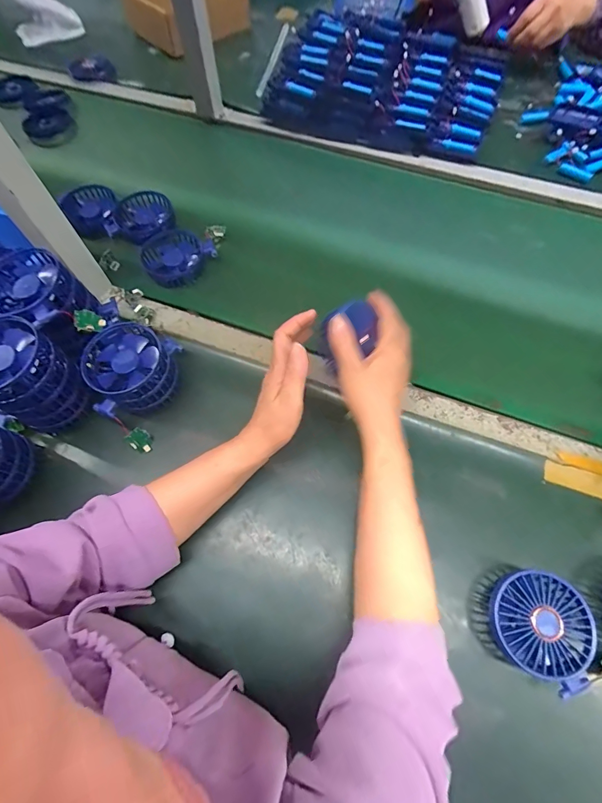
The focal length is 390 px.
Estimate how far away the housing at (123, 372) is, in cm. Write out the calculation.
Endpoints: (79, 366), (177, 366)
Real size ≈ 11.9 cm
Apparent size = 177 - 79 = 98 px
Depth = focal length * real size / apparent size = 390 * 11.9 / 98 = 47.4 cm
